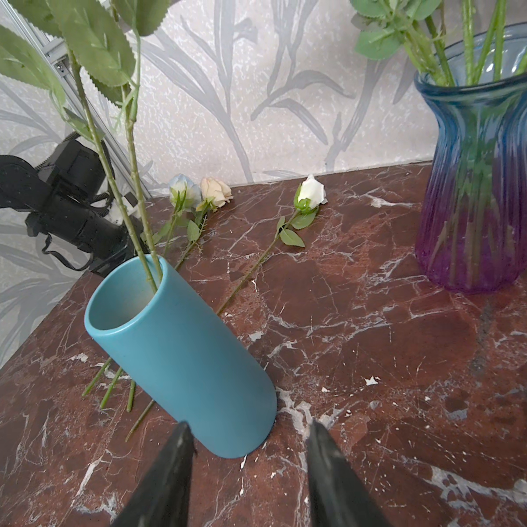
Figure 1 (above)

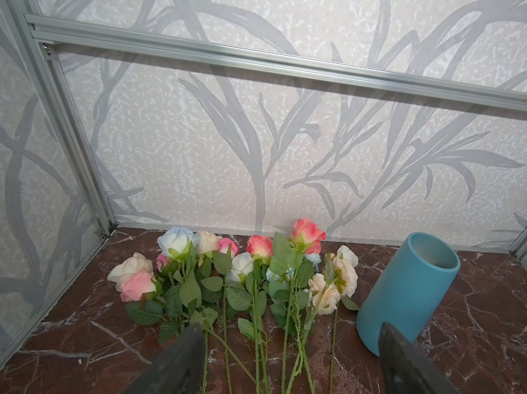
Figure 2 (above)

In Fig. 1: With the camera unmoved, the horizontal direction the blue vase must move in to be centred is right.
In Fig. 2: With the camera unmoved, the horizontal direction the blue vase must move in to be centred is left.
